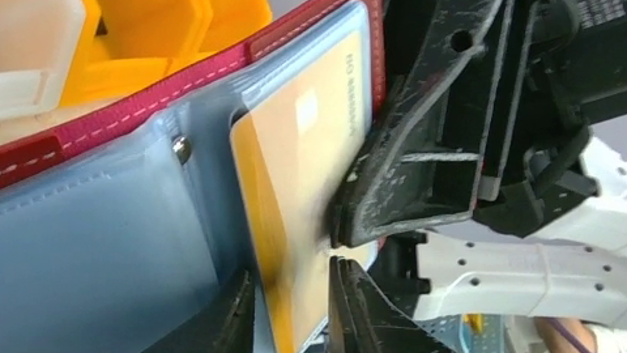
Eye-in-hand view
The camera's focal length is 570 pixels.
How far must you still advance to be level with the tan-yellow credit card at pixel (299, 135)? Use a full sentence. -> The along-axis distance from the fingertips to the tan-yellow credit card at pixel (299, 135) works out to 1.9 centimetres.
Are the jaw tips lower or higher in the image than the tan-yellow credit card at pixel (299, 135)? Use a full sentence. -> In the image, the jaw tips appear lower than the tan-yellow credit card at pixel (299, 135).
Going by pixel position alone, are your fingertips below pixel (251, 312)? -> No.
